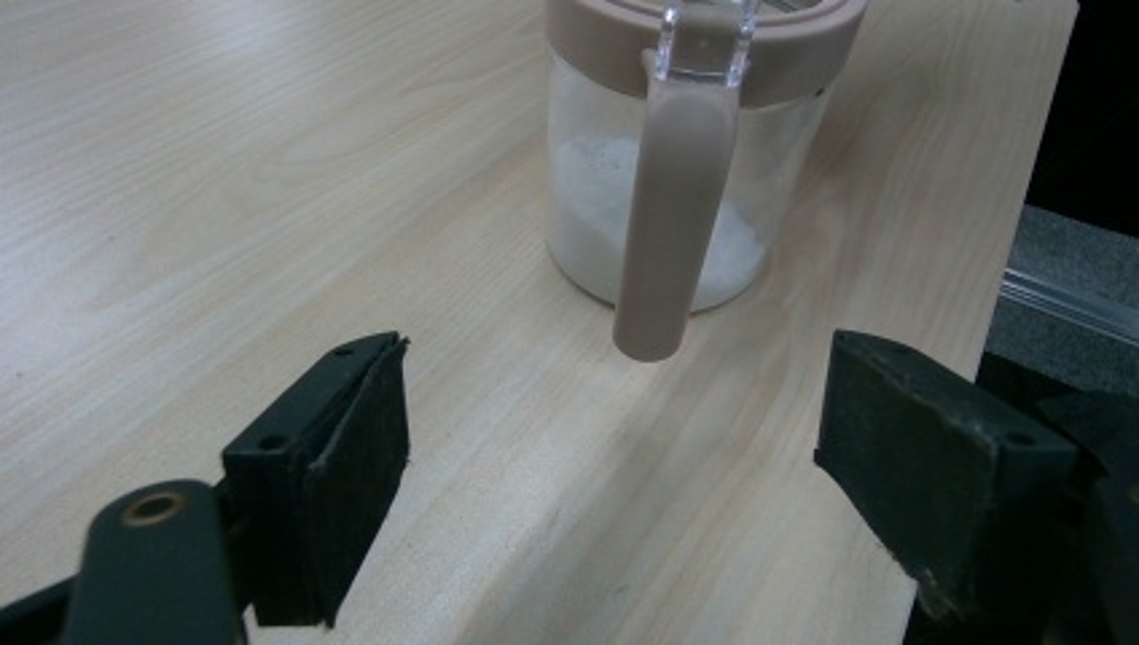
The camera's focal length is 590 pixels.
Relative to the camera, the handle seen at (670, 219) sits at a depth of 12 cm.
